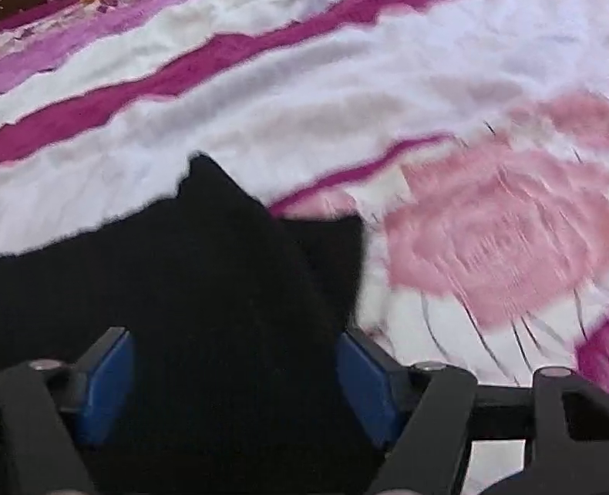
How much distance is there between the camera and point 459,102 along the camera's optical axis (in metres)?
0.32

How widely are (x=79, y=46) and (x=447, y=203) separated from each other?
90.9cm

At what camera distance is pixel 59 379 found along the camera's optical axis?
0.301 feet

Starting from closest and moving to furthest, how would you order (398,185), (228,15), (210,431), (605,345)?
(605,345) < (210,431) < (398,185) < (228,15)

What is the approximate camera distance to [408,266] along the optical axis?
9.66 inches

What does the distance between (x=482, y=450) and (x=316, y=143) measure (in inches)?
8.78

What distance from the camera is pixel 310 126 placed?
1.171 feet

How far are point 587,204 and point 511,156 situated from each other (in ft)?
0.17

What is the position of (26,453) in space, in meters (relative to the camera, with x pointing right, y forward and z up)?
(-0.035, 0.065, -0.028)

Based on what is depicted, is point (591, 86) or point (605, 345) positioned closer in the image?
point (605, 345)

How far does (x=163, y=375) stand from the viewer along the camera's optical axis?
0.23 m

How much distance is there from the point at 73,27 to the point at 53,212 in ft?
3.26

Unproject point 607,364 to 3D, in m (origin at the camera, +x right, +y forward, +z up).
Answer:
(0.106, 0.177, -0.042)

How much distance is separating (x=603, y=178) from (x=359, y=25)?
10.60 inches

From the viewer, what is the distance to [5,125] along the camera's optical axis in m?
0.65

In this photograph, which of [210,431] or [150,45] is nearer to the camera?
[210,431]

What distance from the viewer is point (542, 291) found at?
212mm

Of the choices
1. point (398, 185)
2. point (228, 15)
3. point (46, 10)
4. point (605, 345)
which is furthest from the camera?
point (46, 10)

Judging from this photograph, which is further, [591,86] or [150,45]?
[150,45]

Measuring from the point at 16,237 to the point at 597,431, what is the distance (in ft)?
1.30

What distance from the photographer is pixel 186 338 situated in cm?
24.7

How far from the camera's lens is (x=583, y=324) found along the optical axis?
0.635ft

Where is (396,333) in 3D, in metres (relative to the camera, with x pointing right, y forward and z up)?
(0.036, 0.222, -0.034)
